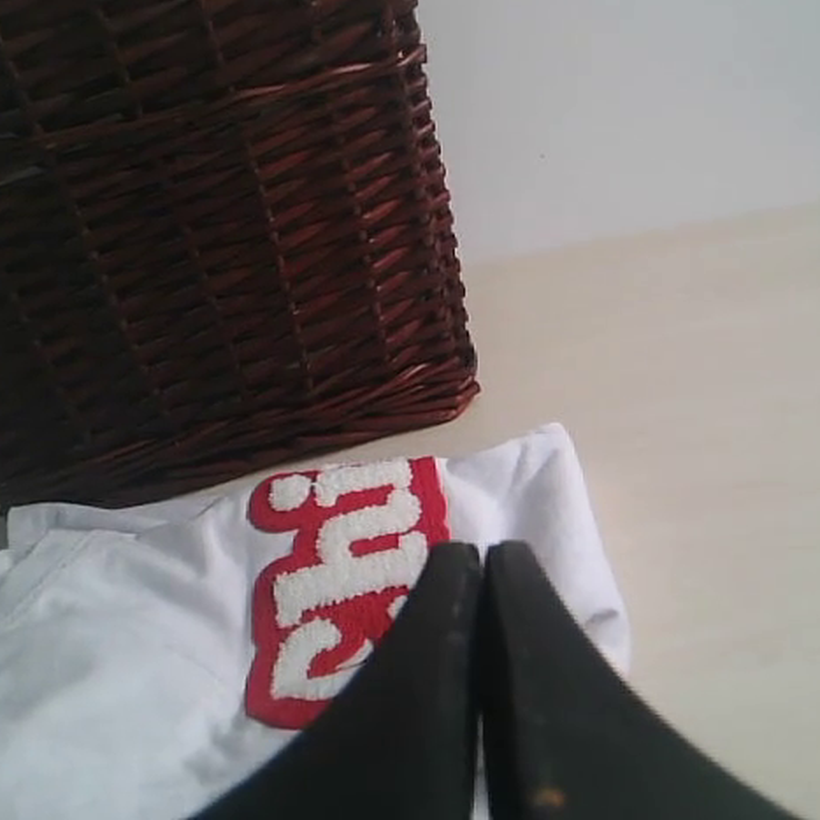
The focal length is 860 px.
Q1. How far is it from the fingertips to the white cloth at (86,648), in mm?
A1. 293 mm

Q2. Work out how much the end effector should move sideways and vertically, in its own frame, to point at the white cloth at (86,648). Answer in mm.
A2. left: 157 mm and down: 157 mm

